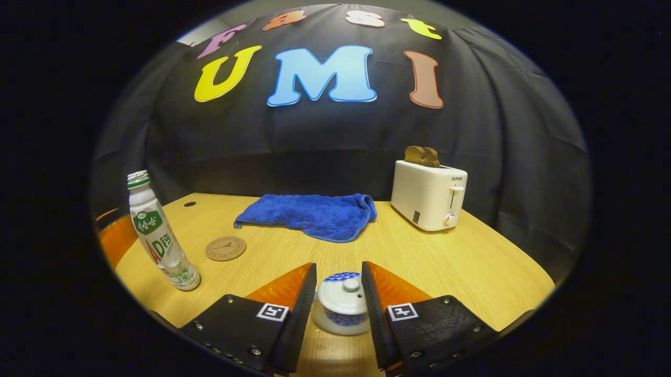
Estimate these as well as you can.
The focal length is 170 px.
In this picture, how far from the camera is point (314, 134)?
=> 18.2 inches.
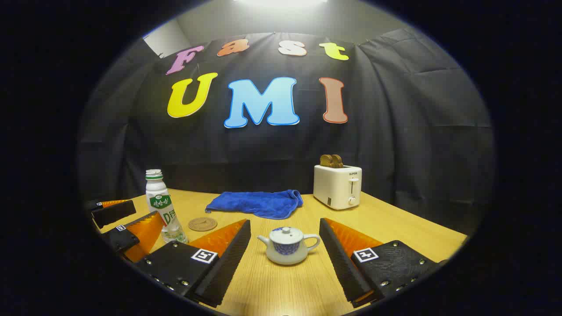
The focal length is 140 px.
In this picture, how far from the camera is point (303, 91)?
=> 25.1 inches.
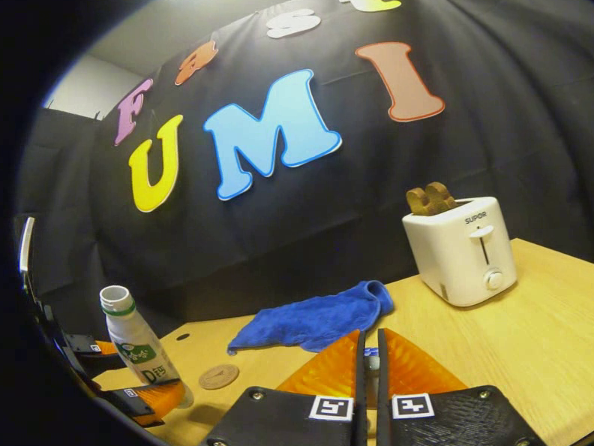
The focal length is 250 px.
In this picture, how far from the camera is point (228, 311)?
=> 25.3 inches.
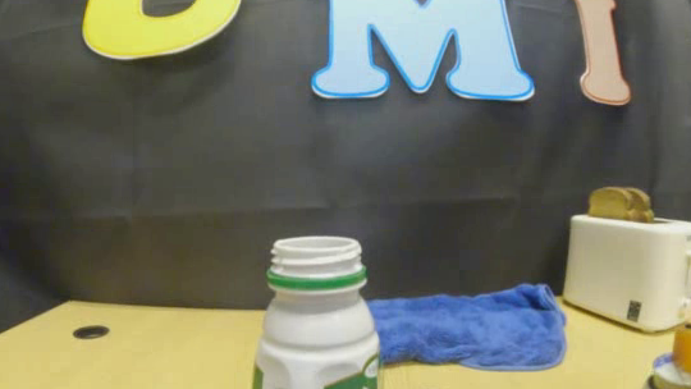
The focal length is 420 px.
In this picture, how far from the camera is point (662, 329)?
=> 17.5 inches.
